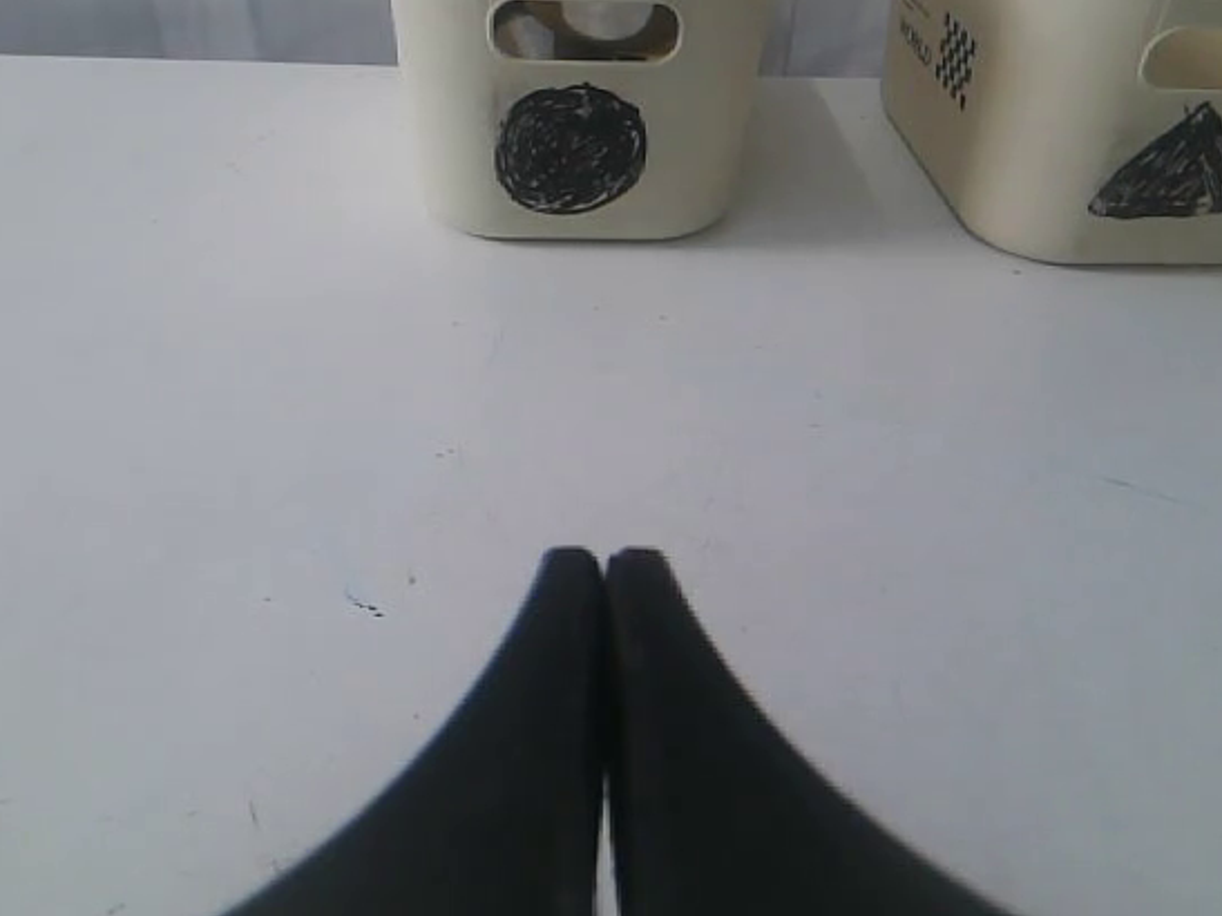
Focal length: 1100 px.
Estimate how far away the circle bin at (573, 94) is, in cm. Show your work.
True size ≈ 15.4 cm
Edge pixels: (398, 43), (760, 43)
Size in the image = 760 - 398 = 362 px
Distance = focal length × true size / size in the image = 1100 × 15.4 / 362 = 46.8 cm
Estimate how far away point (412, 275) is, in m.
0.491
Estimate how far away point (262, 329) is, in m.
0.452
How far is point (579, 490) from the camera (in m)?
0.376
